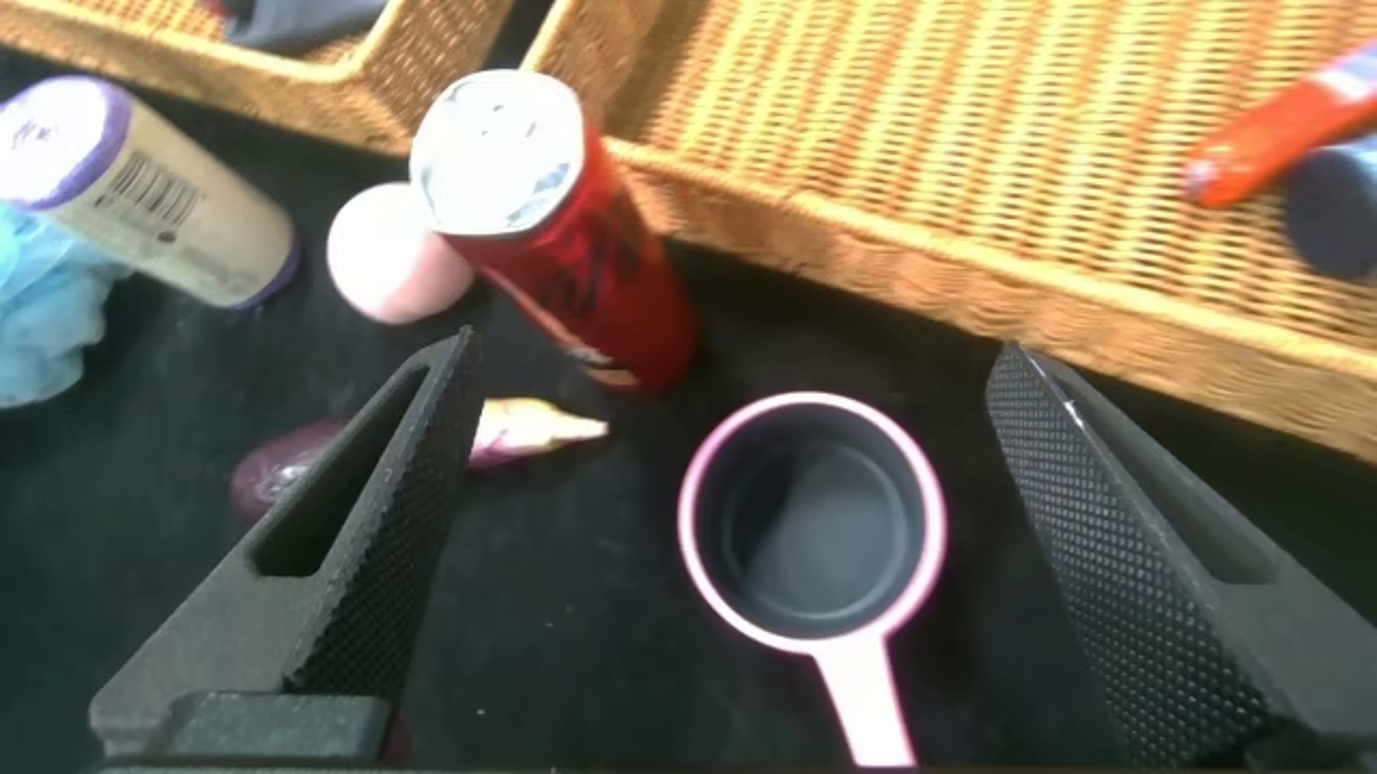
(1) How wide is the can at 528,203 where the fingers would close on it?
Solution: 4.9 cm.
(2) So which is further, the smooth pink saucepan or the can at 528,203?
Solution: The smooth pink saucepan.
(3) distance from the smooth pink saucepan at 810,497 to the can at 528,203?
Solution: 16.9 cm.
